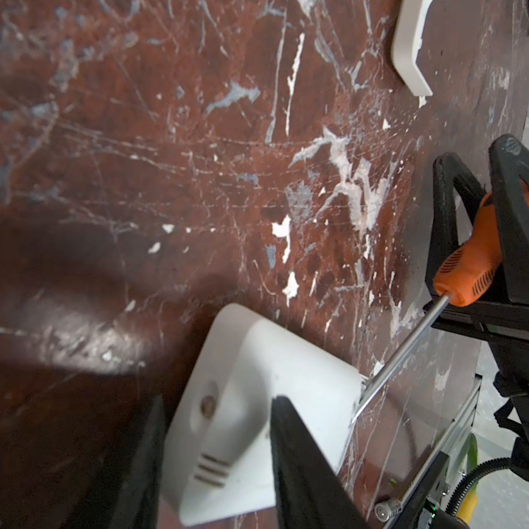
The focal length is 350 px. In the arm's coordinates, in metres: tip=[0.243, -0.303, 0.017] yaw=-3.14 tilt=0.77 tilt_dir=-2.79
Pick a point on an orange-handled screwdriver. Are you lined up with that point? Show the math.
Orange-handled screwdriver: at (471, 261)
Spot straight below the gripper: (211, 419)
Error right in the image ≈ 0.182 m
Error up in the image ≈ 0.006 m
Image right, in the arm's axes = (cos(yaw), sin(yaw)) = (cos(-3.14), sin(-3.14)) = (-1.000, -0.002)
Image up, in the arm's axes = (-sin(yaw), cos(yaw)) = (0.002, -1.000)
Move = error right * image right + error up * image up = 0.182 * (-1.000, -0.002) + 0.006 * (0.002, -1.000) = (-0.182, -0.006) m
Target = tip + move = (0.243, -0.303) + (-0.182, -0.006) = (0.061, -0.309) m
Distance to move = sqrt((-0.182)^2 + (-0.006)^2) = 0.182 m
Lined up (within 0.02 m)? 0.182 >= 0.02, so no
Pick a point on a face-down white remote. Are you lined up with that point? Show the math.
Face-down white remote: at (268, 366)
Spot straight below the gripper: (211, 419)
Error right in the image ≈ 0.016 m
Error up in the image ≈ 0.011 m
Image right, in the arm's axes = (cos(yaw), sin(yaw)) = (cos(-3.14), sin(-3.14)) = (-1.000, -0.002)
Image up, in the arm's axes = (-sin(yaw), cos(yaw)) = (0.002, -1.000)
Move = error right * image right + error up * image up = 0.016 * (-1.000, -0.002) + 0.011 * (0.002, -1.000) = (-0.016, -0.011) m
Target = tip + move = (0.243, -0.303) + (-0.016, -0.011) = (0.227, -0.314) m
Distance to move = sqrt((-0.016)^2 + (-0.011)^2) = 0.019 m
Lined up (within 0.02 m)? 0.019 < 0.02, so yes
